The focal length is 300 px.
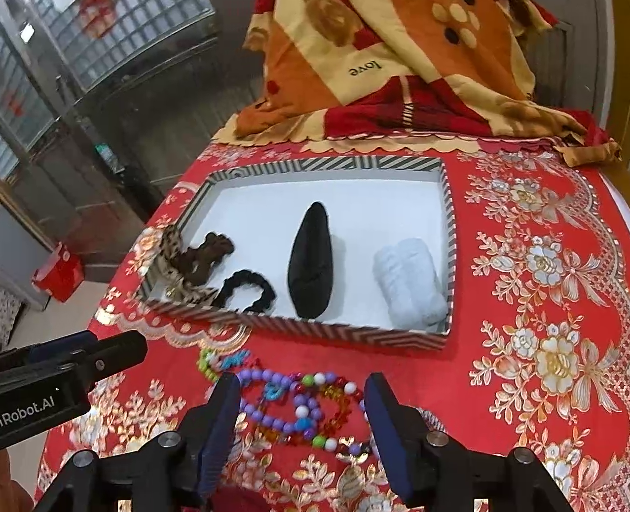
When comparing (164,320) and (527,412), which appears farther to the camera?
(164,320)

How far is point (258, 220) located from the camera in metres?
0.39

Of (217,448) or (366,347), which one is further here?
(366,347)

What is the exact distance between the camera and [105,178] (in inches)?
40.43

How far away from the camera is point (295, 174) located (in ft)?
1.34

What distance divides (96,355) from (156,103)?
100.4 centimetres

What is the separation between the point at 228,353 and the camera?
272 mm

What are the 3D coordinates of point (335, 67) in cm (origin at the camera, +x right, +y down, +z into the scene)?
(4.3, -35.8, 49.3)

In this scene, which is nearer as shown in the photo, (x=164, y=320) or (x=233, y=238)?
(x=164, y=320)

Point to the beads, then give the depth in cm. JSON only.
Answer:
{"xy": [300, 412], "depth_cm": 20.4}

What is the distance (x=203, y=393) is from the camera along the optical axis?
0.25 meters

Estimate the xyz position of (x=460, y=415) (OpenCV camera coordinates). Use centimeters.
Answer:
(11.4, 11.6, 19.0)

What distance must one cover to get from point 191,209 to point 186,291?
5.72 inches

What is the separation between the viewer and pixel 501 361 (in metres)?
0.21

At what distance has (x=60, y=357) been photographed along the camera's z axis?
90 millimetres

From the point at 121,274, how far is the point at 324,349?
0.33 metres

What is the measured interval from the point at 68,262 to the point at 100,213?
0.99m

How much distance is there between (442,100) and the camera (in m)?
0.44
